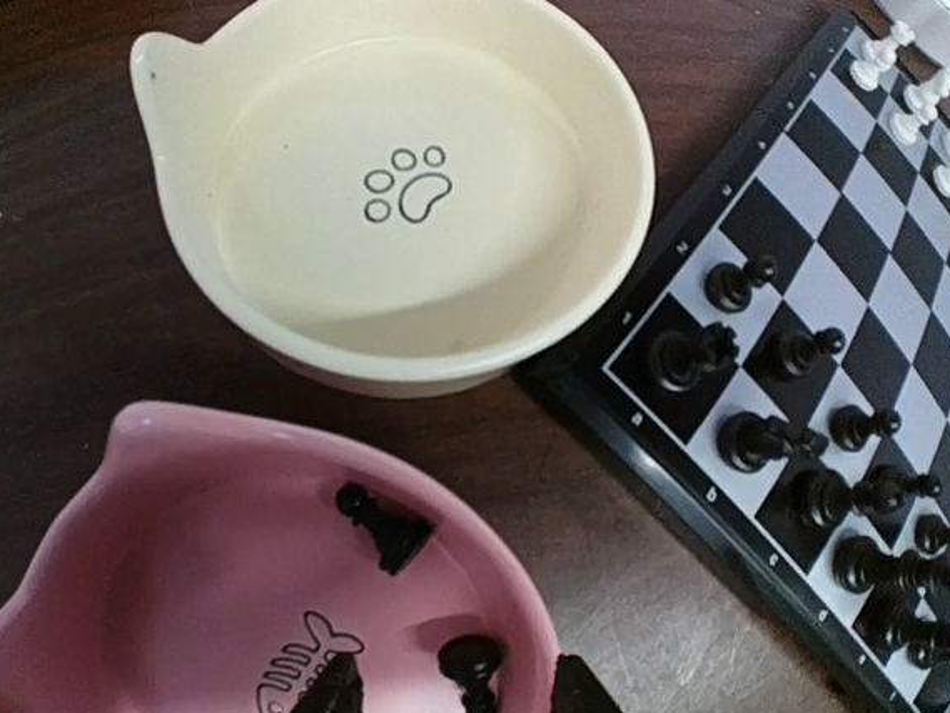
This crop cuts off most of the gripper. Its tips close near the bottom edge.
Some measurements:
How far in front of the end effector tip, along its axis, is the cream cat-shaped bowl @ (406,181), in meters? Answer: about 0.101 m
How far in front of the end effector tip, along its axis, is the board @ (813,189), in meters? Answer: about 0.123 m
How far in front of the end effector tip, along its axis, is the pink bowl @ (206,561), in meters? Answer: about 0.037 m
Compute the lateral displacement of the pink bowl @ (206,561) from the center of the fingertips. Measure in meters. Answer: left: 0.065 m
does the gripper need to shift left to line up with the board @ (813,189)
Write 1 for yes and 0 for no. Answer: 0
